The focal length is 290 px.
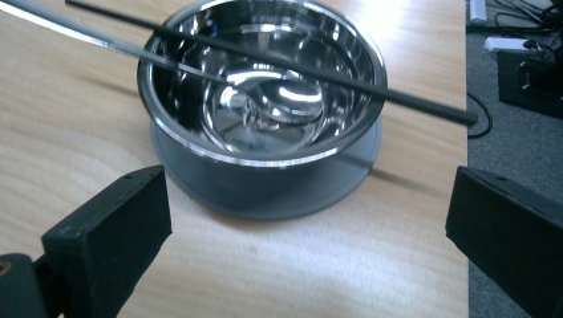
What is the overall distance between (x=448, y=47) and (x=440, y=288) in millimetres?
212

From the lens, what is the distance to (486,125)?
3.454 feet

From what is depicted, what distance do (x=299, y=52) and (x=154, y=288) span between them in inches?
6.79

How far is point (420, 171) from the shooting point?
19.0 cm

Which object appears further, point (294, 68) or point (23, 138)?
point (23, 138)

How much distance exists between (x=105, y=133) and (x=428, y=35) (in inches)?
11.09

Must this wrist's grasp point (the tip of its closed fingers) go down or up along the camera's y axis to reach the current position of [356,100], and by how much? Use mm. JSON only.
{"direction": "up", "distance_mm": 40}

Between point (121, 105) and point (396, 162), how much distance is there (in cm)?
19.4

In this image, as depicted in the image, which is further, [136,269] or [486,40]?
[486,40]

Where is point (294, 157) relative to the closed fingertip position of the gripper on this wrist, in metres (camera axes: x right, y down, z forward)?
(-0.003, -0.007, 0.020)

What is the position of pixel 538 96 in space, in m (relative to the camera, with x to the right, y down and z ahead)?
(1.005, -0.245, 1.119)

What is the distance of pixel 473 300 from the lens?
0.75m

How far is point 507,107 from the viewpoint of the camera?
1.10 meters

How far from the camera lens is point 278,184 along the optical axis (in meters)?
0.17

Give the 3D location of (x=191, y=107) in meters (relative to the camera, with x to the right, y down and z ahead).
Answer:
(-0.055, -0.032, 0.179)

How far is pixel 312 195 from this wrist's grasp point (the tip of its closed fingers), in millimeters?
62

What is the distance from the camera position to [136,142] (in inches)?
7.38

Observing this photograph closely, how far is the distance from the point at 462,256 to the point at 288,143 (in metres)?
0.12

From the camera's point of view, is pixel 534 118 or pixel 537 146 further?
pixel 534 118

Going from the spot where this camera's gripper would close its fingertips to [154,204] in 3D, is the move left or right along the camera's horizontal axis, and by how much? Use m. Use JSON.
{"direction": "left", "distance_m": 0.043}

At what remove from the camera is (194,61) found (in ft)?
0.62

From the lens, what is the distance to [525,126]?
106.0cm

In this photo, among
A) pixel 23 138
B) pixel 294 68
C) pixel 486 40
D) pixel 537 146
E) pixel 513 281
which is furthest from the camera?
pixel 486 40

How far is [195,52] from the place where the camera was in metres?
0.19

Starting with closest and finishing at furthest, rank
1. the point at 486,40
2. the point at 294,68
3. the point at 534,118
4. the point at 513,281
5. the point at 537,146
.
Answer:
the point at 513,281, the point at 294,68, the point at 537,146, the point at 534,118, the point at 486,40

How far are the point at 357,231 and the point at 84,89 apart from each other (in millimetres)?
212

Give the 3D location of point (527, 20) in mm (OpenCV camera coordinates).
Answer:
(1207, -677, 1405)
